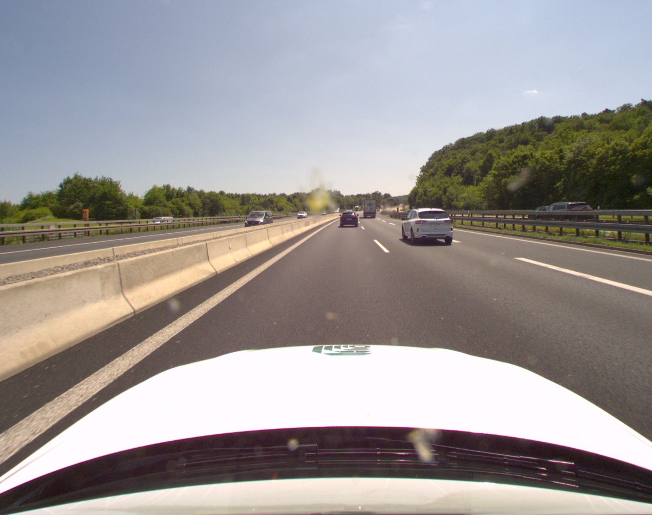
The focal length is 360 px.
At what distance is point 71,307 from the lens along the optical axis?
4644mm

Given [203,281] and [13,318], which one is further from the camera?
[203,281]

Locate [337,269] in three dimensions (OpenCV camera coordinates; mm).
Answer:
(311, 277, 9612)

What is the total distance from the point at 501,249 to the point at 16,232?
1087 inches

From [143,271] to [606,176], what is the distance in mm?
64462

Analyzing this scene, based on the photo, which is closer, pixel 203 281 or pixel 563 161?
pixel 203 281

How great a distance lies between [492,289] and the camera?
686 centimetres

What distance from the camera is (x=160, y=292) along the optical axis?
6569 millimetres

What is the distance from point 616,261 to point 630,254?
2.38m

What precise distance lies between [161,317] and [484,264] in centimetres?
810

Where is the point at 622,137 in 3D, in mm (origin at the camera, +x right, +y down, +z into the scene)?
(44792, -17755, 50713)

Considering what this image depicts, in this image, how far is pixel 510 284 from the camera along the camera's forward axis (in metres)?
7.33

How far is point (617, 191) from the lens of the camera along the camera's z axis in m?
48.2

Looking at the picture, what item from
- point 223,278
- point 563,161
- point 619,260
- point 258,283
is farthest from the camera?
point 563,161

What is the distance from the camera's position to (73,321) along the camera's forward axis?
14.9 feet

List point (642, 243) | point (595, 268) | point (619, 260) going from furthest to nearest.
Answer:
point (642, 243) > point (619, 260) > point (595, 268)

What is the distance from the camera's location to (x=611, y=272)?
8.40m

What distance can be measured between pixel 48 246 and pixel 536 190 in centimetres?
7784

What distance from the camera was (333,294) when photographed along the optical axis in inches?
264

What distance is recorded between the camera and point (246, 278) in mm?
8533

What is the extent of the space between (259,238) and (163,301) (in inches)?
315

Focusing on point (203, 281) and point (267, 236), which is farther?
point (267, 236)

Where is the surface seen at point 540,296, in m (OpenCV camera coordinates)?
(3.73, 0.65, 6.23)
